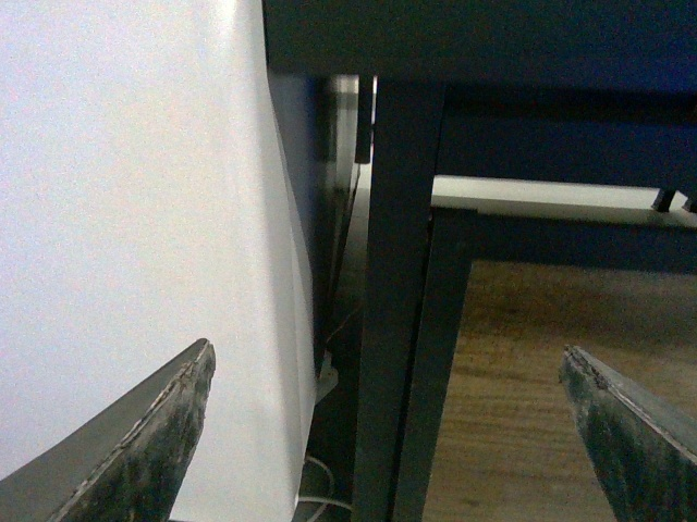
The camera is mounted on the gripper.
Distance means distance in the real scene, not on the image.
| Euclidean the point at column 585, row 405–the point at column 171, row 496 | 3.4 inches |
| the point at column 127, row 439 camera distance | 2.7 inches |
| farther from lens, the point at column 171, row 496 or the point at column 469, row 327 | the point at column 469, row 327 |
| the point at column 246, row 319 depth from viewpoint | 10.1 inches |
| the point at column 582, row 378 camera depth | 3.6 inches |
